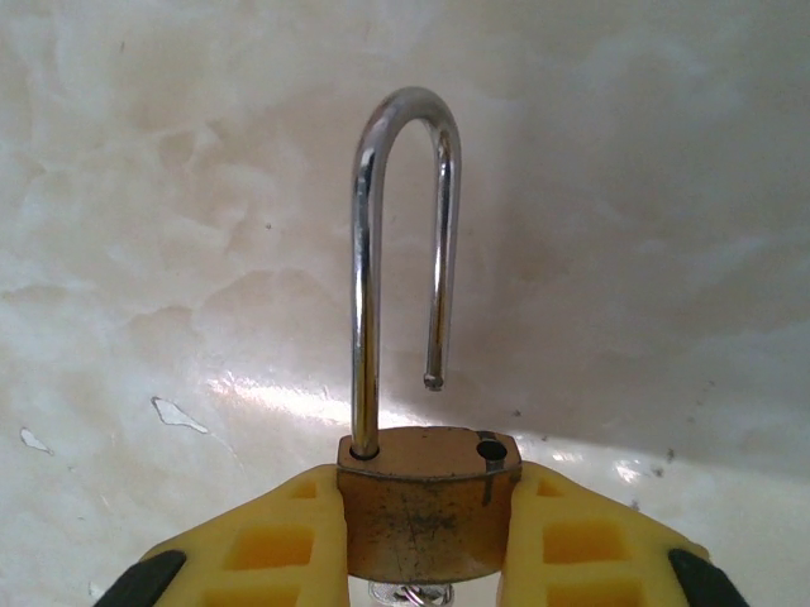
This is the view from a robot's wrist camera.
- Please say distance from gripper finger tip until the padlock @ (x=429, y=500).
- 15 mm in a straight line.
